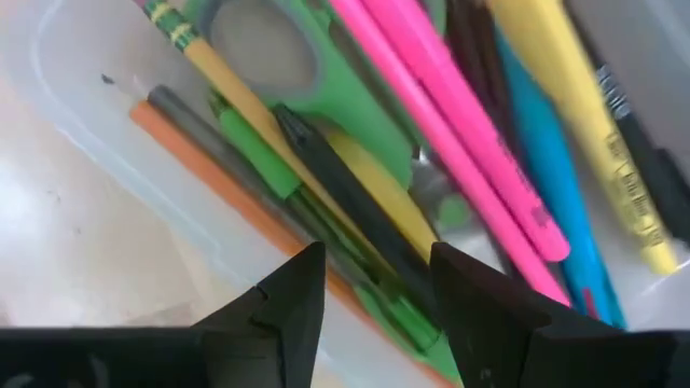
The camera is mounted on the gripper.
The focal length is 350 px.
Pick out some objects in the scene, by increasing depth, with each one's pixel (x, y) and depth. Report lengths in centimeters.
pink highlighter: [405, 25], 9.5 cm
yellow highlighter: [541, 33], 9.9 cm
black pen: [306, 142], 10.4 cm
pink highlighter: [463, 168], 10.6 cm
green scissors: [336, 93], 10.9 cm
blue pen: [538, 129], 11.0 cm
orange pencil: [167, 135], 11.0 cm
yellow highlighter: [391, 197], 11.2 cm
green pen: [376, 288], 11.8 cm
clear plastic container: [83, 65], 12.1 cm

